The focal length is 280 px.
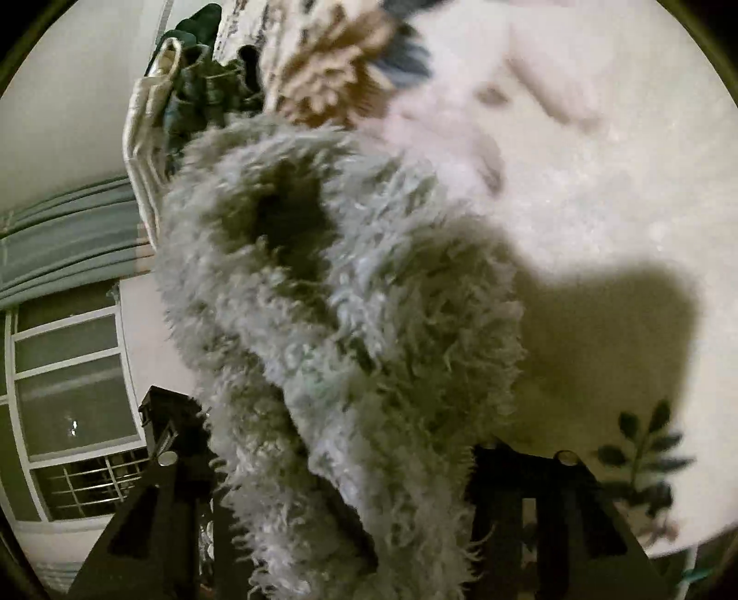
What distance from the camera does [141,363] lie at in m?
1.180

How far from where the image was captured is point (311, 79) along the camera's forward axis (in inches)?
4.18

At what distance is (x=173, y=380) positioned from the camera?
4.076ft

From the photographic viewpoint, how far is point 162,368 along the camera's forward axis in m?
1.233

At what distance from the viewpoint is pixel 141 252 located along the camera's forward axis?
1.259 metres

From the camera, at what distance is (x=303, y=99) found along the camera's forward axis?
116 millimetres
